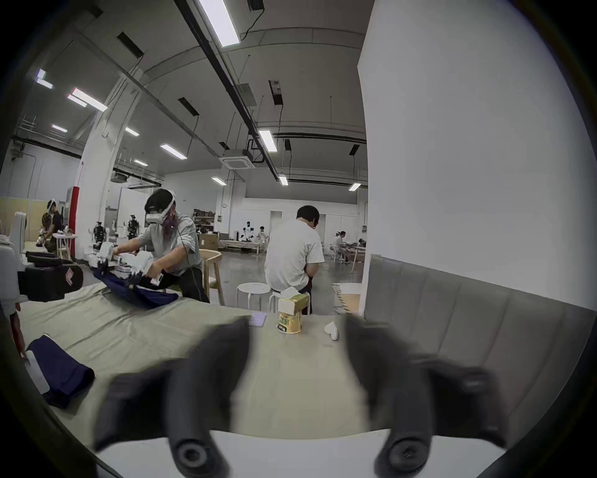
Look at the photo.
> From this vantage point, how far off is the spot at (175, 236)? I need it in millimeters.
1146 millimeters
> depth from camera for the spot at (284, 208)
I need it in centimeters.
894.7 centimeters
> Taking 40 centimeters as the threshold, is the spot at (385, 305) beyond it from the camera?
yes
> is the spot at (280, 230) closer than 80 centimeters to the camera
no
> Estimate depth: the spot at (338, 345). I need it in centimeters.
67.2 centimeters
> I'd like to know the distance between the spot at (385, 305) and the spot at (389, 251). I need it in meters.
0.385 meters
